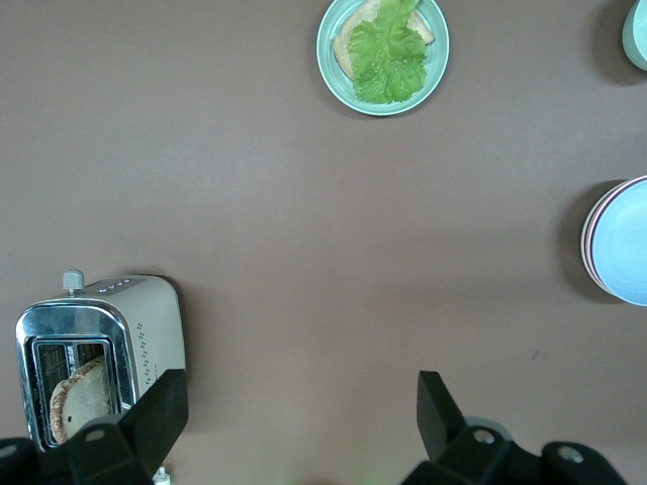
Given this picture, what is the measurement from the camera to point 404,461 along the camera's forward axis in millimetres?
691

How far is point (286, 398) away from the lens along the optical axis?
683 millimetres

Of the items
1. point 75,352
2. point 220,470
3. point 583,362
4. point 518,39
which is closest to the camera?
point 75,352

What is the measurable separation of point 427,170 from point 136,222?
0.485 metres

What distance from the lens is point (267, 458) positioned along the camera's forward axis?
69.9cm

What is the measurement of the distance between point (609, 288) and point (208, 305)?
25.15 inches

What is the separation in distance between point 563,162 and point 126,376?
719 millimetres

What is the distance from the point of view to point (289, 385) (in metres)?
0.680

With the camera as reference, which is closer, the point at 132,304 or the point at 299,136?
the point at 132,304

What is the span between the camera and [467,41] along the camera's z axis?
1.973 ft

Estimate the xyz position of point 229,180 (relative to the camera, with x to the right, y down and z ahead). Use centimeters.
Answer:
(-15.7, -10.8, 63.8)

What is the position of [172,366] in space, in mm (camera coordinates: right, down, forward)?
(-247, 191, 623)

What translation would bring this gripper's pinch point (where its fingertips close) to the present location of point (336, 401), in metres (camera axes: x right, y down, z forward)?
(0.027, 0.208, 0.517)

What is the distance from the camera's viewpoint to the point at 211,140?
0.631 metres

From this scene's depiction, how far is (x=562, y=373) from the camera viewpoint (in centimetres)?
66.3

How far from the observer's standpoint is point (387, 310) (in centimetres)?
65.8

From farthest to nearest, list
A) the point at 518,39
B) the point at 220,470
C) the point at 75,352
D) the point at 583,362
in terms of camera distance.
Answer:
1. the point at 220,470
2. the point at 583,362
3. the point at 518,39
4. the point at 75,352

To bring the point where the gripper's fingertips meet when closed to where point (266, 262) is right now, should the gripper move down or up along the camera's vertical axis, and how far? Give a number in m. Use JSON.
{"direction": "up", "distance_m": 0.037}

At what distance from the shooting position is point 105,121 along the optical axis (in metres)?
0.631

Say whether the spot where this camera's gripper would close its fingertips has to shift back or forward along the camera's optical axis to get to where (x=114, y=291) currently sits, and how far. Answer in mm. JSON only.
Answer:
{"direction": "forward", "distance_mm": 388}

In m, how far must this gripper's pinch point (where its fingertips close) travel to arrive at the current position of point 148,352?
0.468

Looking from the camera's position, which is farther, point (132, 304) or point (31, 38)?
point (31, 38)

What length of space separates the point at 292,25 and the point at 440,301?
50.1 cm

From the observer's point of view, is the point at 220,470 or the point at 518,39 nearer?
the point at 518,39

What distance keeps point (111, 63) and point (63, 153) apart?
0.167 meters

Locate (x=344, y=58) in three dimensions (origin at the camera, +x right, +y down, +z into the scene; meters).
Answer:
(0.026, -0.285, 0.589)

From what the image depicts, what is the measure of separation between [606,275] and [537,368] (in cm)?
18.9
